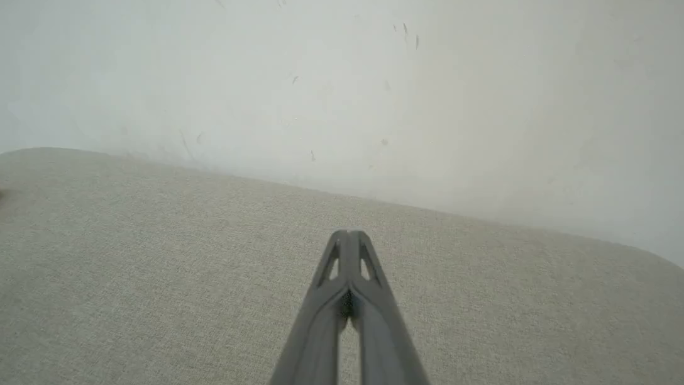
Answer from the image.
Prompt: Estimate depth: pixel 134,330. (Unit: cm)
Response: 23.1

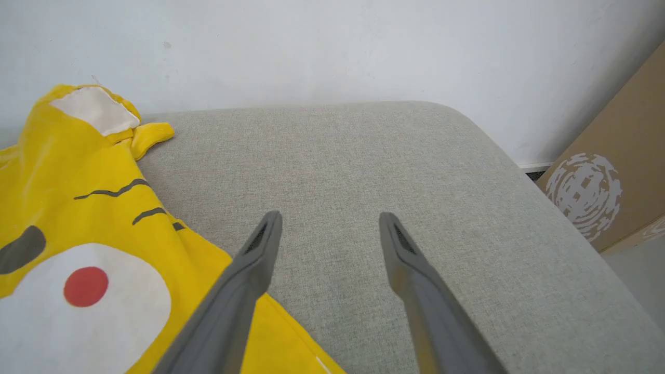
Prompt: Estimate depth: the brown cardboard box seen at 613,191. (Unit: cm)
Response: 52.2

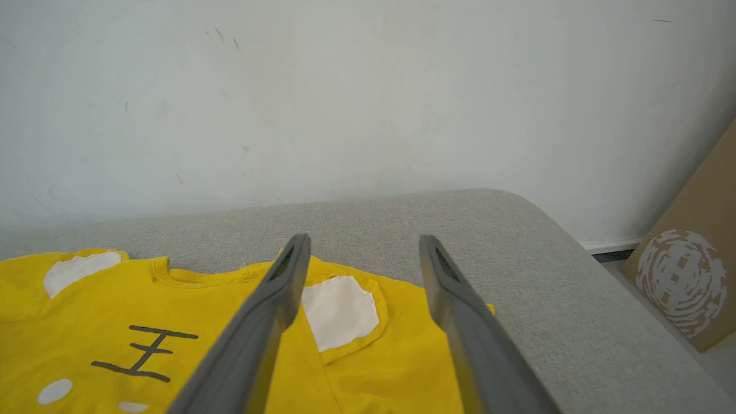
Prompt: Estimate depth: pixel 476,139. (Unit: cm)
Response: 49.2

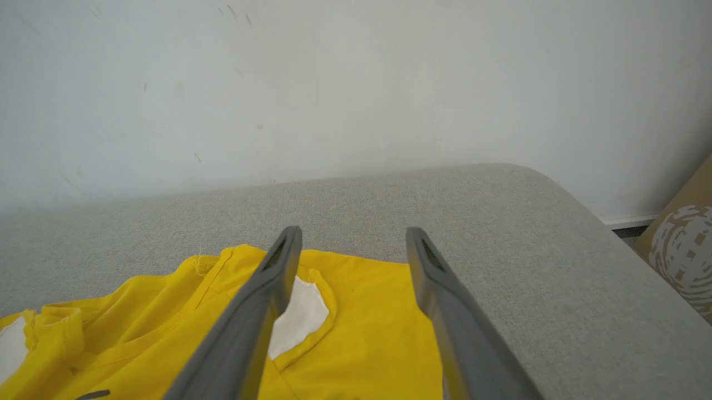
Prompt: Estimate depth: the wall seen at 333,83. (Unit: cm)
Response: 40.7

